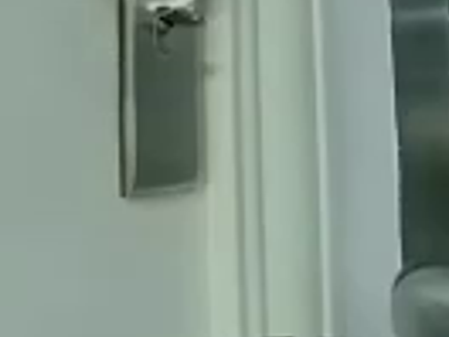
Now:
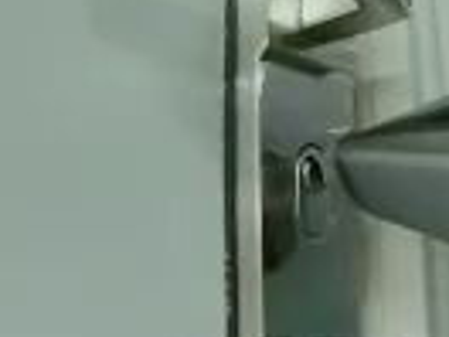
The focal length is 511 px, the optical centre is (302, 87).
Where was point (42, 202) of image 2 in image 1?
[36, 17]
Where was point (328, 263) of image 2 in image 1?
[174, 62]
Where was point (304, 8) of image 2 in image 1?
out of view
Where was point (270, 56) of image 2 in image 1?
out of view
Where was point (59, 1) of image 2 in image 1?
out of view
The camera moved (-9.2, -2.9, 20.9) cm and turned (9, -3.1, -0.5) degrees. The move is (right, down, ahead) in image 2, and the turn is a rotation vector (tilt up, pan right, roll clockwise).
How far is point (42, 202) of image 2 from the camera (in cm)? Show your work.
Match in image 1: (36, 17)
Lens distortion: too large to triangulate
Depth ≈ 13.2 cm
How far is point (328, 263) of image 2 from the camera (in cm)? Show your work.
Match in image 1: (174, 62)
Lens distortion: too large to triangulate
Depth ≈ 20.3 cm
